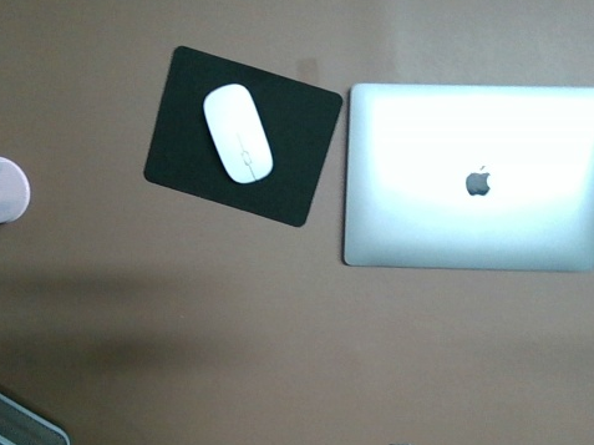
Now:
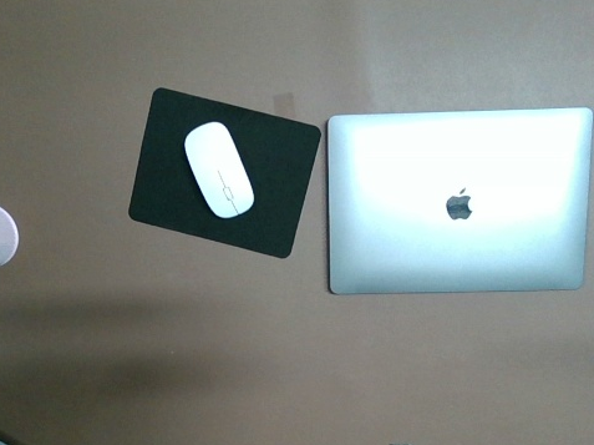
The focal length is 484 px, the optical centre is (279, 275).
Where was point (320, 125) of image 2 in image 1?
[343, 92]
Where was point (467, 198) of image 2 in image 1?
[486, 175]
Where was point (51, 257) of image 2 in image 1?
[63, 215]
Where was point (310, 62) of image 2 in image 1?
[336, 27]
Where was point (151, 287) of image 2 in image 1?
[163, 250]
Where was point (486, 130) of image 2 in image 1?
[510, 106]
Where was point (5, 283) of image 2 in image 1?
[15, 240]
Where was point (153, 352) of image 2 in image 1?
[163, 315]
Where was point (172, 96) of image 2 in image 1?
[193, 55]
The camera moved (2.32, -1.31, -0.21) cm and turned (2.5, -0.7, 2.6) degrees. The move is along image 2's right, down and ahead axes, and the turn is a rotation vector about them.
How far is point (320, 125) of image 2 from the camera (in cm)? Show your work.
Match in image 1: (343, 92)
Lens distortion: small
Corrected for the turn = (343, 92) rotated by (-2.5, 0.7, -2.6) degrees = (340, 113)
Shift in x = 340 - 320 = 20 px
Pixels from centre = 340 - 279 = 61 px
Depth = (focal length * move right - pixels from centre * move ahead) / shift = (484 * 2.32 - 61 * (-0.21)) / 20 = (1122.88 - (-12.81)) / 20 = 1135.69 / 20 = 56.8 cm
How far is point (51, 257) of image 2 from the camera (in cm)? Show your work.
Match in image 1: (63, 215)
Lens distortion: small
Corrected for the turn = (63, 215) rotated by (-2.5, 0.7, -2.6) degrees = (69, 246)
Shift in x = 69 - 51 = 18 px
Pixels from centre = 69 - 279 = -210 px
Depth = (focal length * move right - pixels from centre * move ahead) / shift = (484 * 2.32 - (-210) * (-0.21)) / 18 = (1122.88 - 44.1) / 18 = 1078.78 / 18 = 59.9 cm
